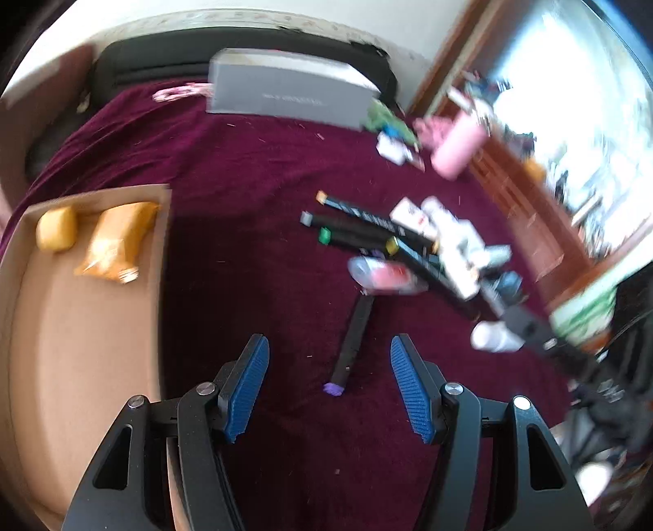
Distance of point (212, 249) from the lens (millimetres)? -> Point (212, 249) sits about 203 mm away.
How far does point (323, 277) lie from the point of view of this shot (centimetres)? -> Its depth is about 22.5 cm.
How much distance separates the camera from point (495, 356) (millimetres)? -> It's roughly 242 mm from the lens.
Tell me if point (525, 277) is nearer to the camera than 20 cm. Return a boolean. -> false
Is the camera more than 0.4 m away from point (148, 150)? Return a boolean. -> false
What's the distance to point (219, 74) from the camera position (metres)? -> It's roughly 0.261 m from the lens.
